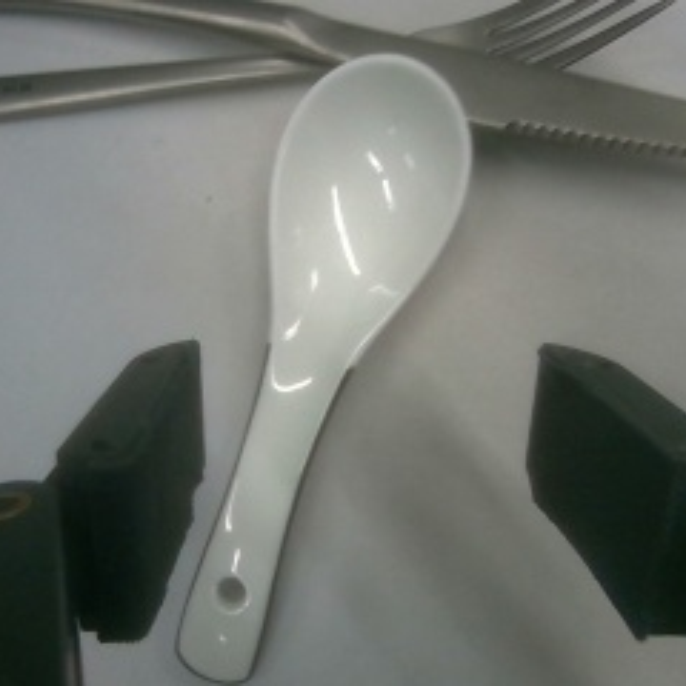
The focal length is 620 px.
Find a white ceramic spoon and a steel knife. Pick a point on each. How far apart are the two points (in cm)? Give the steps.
White ceramic spoon: at (335, 270), depth ≈ 13.7 cm
Steel knife: at (633, 115), depth ≈ 13.3 cm
Offset in the image plane ≈ 7.2 cm
Depth offset = 13.7 - 13.3 = 0.4 cm
Total distance = √(offset in the image plane² + depth offset²) = √(7.2² + 0.4²) = 7.2 cm
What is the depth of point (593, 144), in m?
0.135
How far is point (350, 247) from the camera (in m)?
0.137
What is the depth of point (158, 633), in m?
0.132
